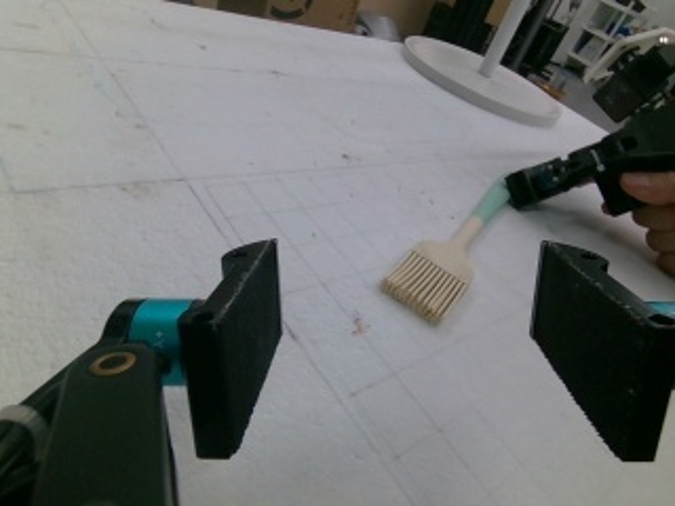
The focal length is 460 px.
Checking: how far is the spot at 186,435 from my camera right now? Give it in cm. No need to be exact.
Approx. 11 cm
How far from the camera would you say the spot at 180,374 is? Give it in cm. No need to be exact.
Approx. 7 cm
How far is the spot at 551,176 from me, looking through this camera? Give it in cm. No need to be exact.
Approx. 29 cm
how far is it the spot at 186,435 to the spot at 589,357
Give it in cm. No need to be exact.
Approx. 9 cm
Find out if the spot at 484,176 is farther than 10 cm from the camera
Yes
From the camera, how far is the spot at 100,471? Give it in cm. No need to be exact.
Approx. 5 cm
